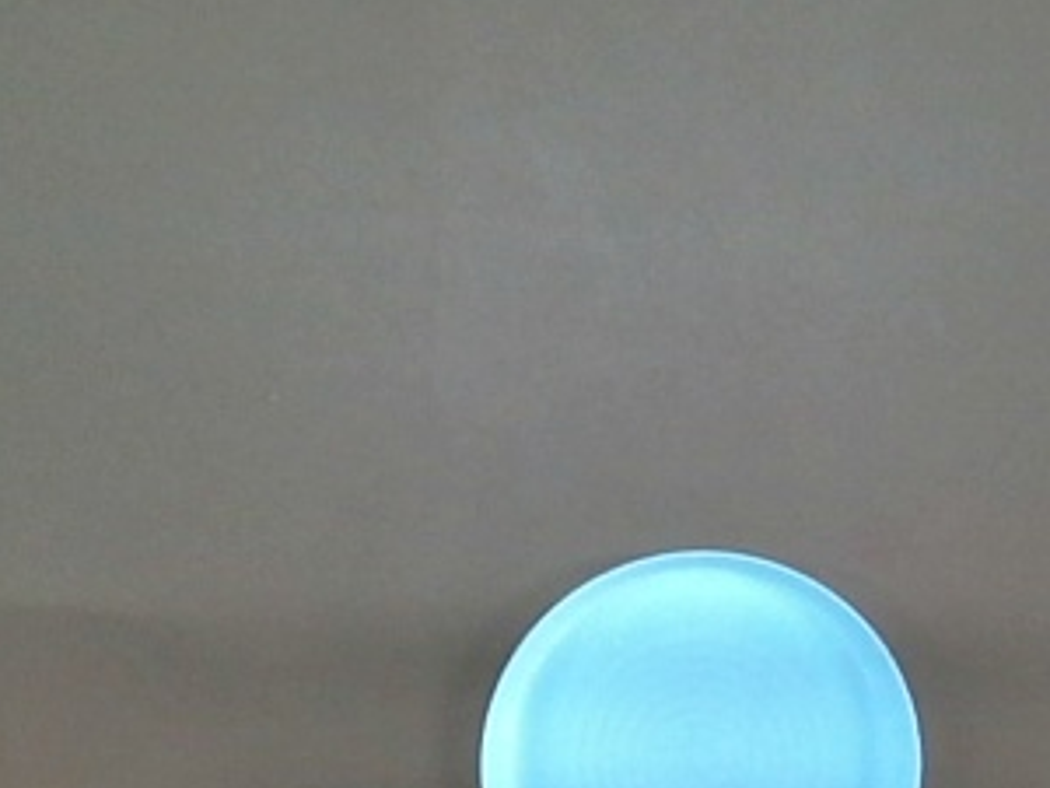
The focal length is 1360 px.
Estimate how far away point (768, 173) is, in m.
0.56
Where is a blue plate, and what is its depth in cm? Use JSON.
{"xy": [698, 765], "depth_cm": 58.5}
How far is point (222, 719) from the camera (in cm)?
58.6
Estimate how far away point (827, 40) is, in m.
0.55
